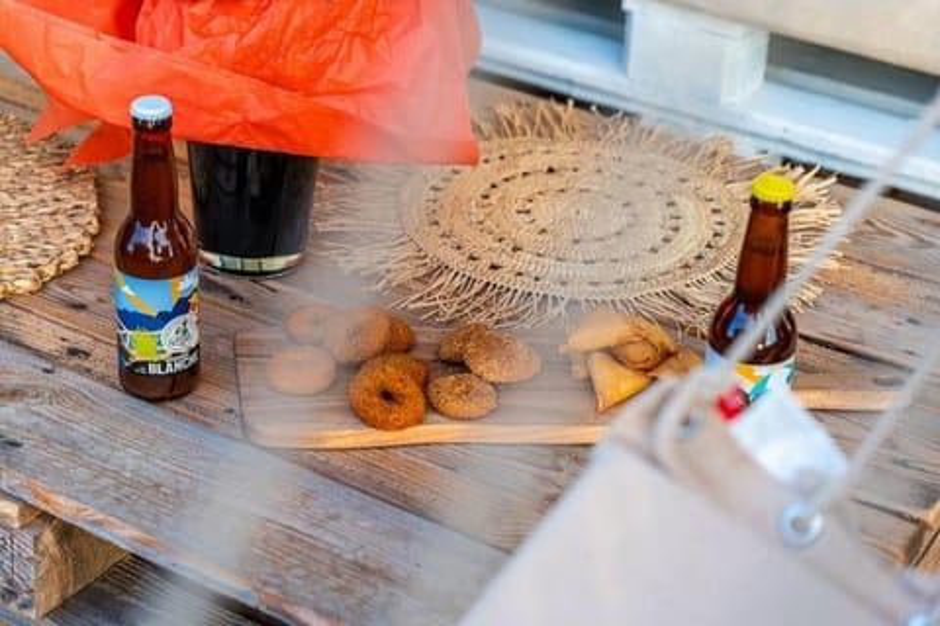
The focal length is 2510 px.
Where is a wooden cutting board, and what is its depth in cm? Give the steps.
Location: (500, 427)
Edge pixels: (241, 403), (888, 398)
Size in pixels = sqrt((888 - 241)^2 + (403 - 398)^2) = 647 px
Actual size: about 47.3 cm
Depth = focal length * actual size / size in pixels = 2510 * 47.3 / 647 = 183.5 cm
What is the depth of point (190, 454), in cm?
180.5
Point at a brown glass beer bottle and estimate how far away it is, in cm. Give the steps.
Location: (157, 268)
Edge pixels: (149, 96), (157, 398)
Size in pixels = sqrt((157 - 149)^2 + (398 - 96)^2) = 302 px
Actual size: about 21.7 cm
Depth = focal length * actual size / size in pixels = 2510 * 21.7 / 302 = 180.4 cm
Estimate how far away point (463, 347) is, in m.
1.888
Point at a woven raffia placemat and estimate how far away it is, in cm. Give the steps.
Location: (561, 222)
Edge pixels: (322, 229), (839, 210)
Size in pixels = sqrt((839 - 322)^2 + (229 - 210)^2) = 517 px
Actual size: about 43.4 cm
Depth = focal length * actual size / size in pixels = 2510 * 43.4 / 517 = 210.7 cm
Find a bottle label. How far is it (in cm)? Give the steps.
Location: (157, 323)
Edge pixels: (155, 280), (159, 374)
Size in pixels = sqrt((159 - 155)^2 + (374 - 280)^2) = 94 px
Actual size: about 6.8 cm
Depth = focal length * actual size / size in pixels = 2510 * 6.8 / 94 = 181.6 cm
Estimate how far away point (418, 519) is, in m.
1.756
